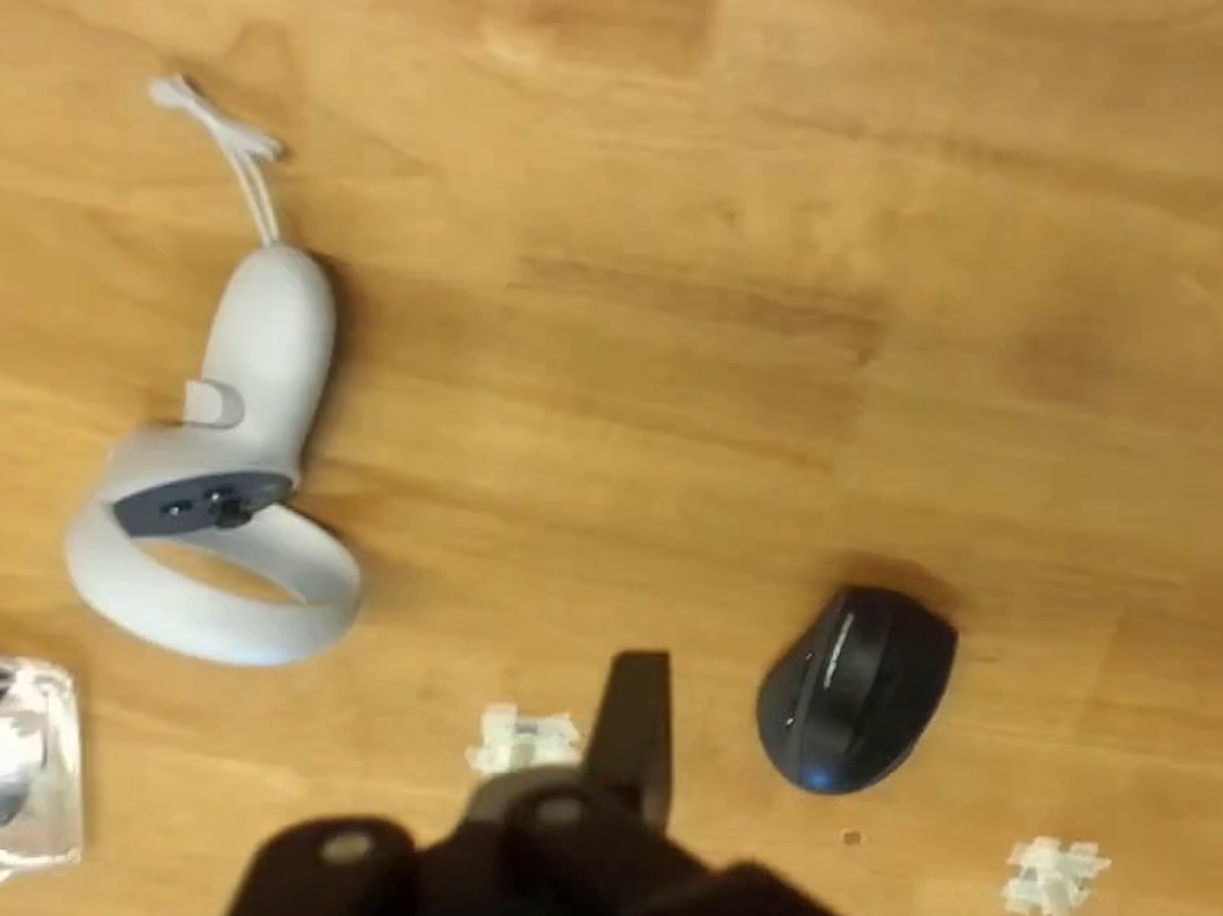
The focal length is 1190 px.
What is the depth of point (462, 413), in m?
0.438
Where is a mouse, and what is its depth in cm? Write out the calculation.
Position in the image: (851, 692)
Edges: (785, 777), (927, 609)
Apparent span = sqrt((927 - 785)^2 + (777 - 609)^2) = 220 px
Physical span: about 9.1 cm
Distance = focal length * physical span / apparent span = 1190 * 9.1 / 220 = 49.2 cm
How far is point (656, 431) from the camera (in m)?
0.444
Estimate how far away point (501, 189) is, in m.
0.400
